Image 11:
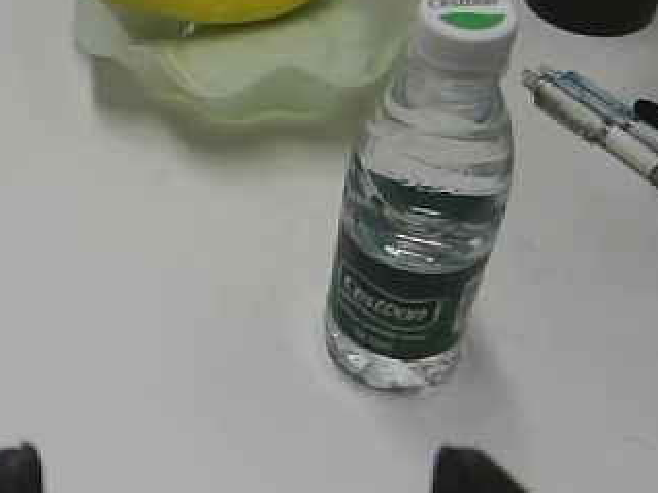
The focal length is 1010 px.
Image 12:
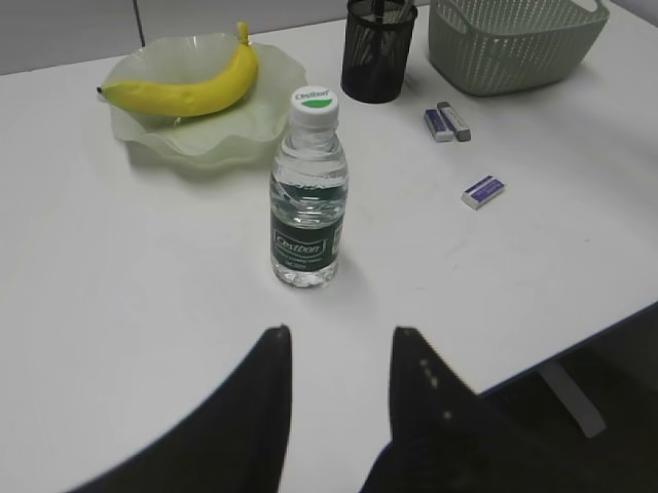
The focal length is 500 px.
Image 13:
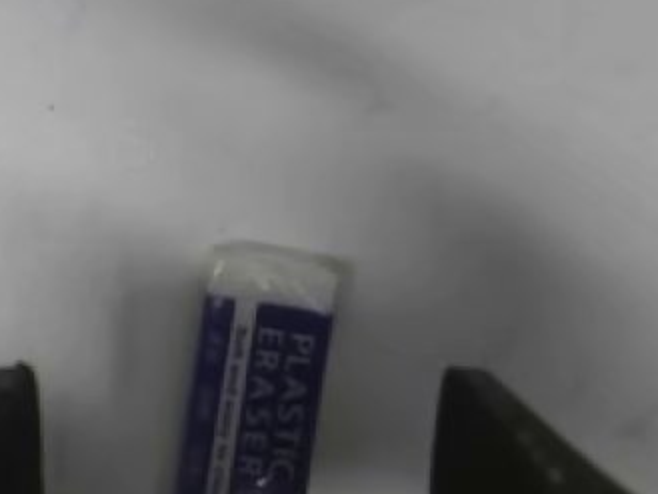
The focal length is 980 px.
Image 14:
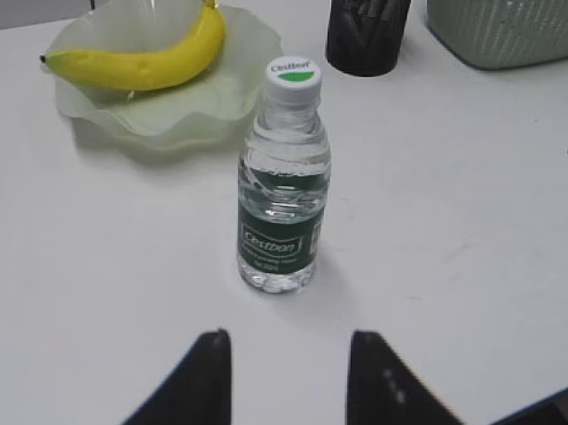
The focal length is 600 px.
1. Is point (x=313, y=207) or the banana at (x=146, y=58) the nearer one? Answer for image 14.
It's point (x=313, y=207).
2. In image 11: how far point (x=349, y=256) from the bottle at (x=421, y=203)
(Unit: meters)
roughly 0.046 meters
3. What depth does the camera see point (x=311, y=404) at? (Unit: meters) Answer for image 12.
About 0.364 meters from the camera.
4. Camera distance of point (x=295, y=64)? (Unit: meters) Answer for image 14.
The depth is 0.334 meters.
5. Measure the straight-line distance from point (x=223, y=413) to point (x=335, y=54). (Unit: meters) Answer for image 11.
Best guess: 0.252 meters.
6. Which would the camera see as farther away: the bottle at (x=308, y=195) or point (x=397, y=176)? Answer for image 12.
Point (x=397, y=176) is more distant.
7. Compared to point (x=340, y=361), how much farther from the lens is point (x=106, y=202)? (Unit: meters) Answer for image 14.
My estimate is 0.085 meters.
